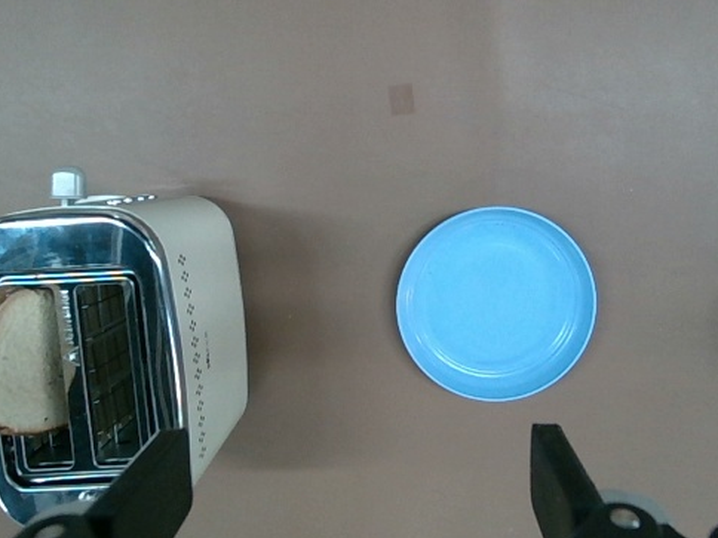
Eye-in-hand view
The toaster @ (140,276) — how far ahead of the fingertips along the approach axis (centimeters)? 24.8
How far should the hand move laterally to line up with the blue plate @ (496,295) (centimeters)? right 10.7
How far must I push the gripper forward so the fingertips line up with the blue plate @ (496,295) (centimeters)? 41.9
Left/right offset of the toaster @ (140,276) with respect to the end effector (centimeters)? left 17.8
